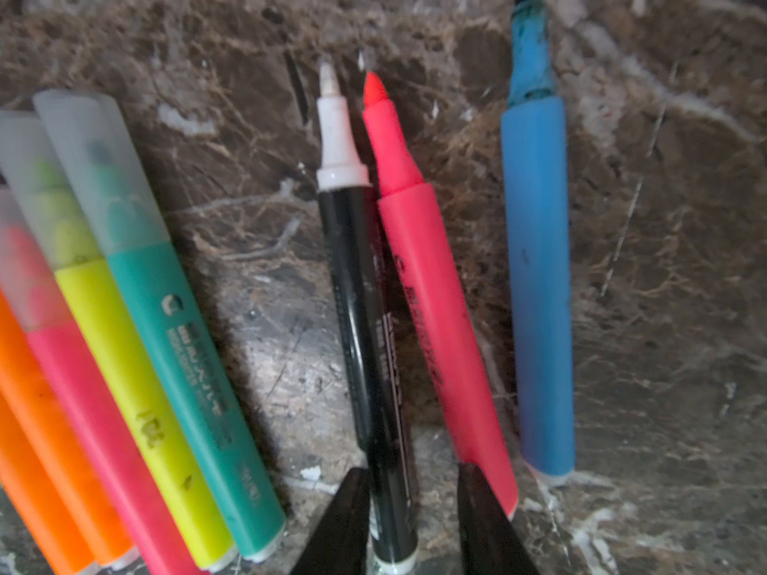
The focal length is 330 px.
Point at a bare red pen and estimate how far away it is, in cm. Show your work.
Pixel: (409, 207)
Endpoints: (408, 304), (462, 288)
Span in the image = √((462 - 408)² + (304 - 288)²) = 56 px
Physical span ≈ 1.5 cm
Depth = focal length · physical span / span in the image = 330 · 1.5 / 56 = 8.8 cm
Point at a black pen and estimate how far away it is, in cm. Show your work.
Pixel: (346, 192)
Endpoints: (339, 323), (389, 315)
Span in the image = √((389 - 339)² + (323 - 315)²) = 51 px
Physical span ≈ 1.3 cm
Depth = focal length · physical span / span in the image = 330 · 1.3 / 51 = 8.4 cm
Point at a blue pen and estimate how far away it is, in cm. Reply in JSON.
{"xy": [534, 116], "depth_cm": 7.5}
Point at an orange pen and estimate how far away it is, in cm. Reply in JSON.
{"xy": [69, 471], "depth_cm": 10.1}
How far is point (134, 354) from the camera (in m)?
0.09
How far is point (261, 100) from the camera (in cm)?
8.8
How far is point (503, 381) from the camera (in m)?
0.10
